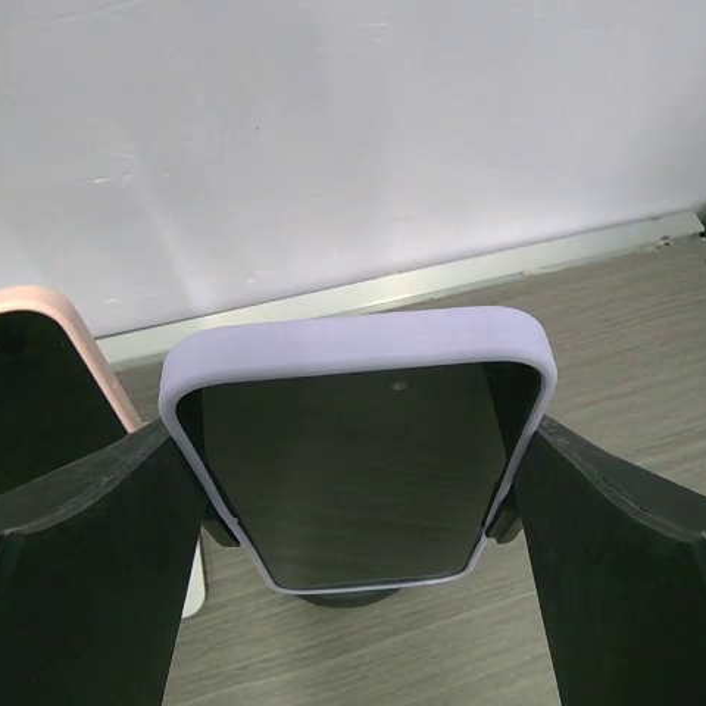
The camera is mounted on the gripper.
Query: What's the camera's distance to the phone @ [362, 471], in centimetres? Round it.
Result: 13 cm
